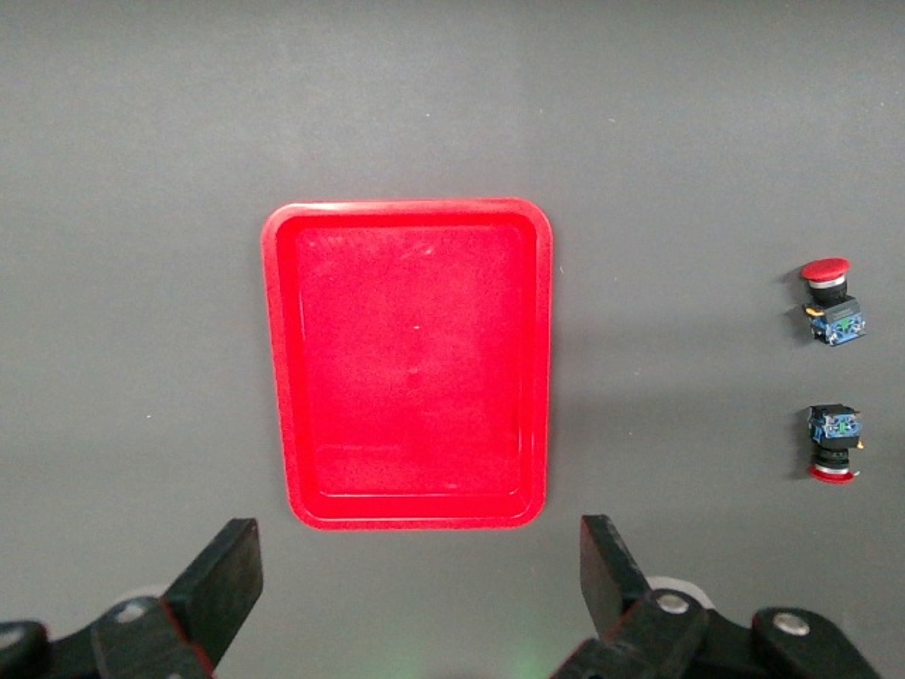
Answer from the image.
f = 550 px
[INFO] sideways move to the red tray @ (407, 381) (inches; count right as positive): -1.6
[INFO] forward distance from the gripper tips along the gripper's pointing direction to the red tray (inches): 15.7
